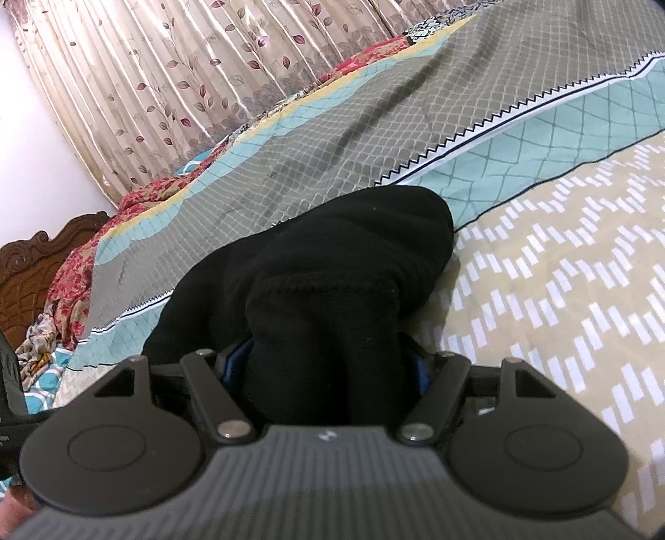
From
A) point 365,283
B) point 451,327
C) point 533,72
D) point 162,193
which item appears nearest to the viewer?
point 365,283

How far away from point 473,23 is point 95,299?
92.9 cm

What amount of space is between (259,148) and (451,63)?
31.7 centimetres

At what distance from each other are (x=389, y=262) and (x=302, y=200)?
8.55 inches

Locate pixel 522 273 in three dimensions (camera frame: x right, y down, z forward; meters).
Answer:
(0.095, 0.004, 0.125)

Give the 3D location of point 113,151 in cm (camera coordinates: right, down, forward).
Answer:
(-96.0, -51.6, 109.3)

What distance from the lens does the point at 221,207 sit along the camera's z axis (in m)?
0.425

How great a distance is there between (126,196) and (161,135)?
0.293 meters

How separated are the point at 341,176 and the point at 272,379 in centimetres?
23.7

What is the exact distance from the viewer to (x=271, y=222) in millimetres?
329

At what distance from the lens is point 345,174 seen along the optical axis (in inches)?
11.33

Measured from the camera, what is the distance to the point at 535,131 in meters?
0.180

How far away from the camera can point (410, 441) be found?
0.170ft

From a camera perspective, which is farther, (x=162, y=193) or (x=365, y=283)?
(x=162, y=193)

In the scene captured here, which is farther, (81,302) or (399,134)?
(81,302)

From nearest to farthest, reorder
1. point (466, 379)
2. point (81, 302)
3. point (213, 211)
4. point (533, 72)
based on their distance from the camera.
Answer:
1. point (466, 379)
2. point (533, 72)
3. point (213, 211)
4. point (81, 302)

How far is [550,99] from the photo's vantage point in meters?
0.175

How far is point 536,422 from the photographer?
4.9cm

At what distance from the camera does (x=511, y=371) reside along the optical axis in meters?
0.073

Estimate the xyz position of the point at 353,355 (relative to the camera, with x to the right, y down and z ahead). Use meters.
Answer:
(0.009, 0.027, 0.089)

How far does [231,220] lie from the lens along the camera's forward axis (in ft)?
1.276

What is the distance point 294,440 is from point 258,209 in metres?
0.329

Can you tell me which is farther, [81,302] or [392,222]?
[81,302]
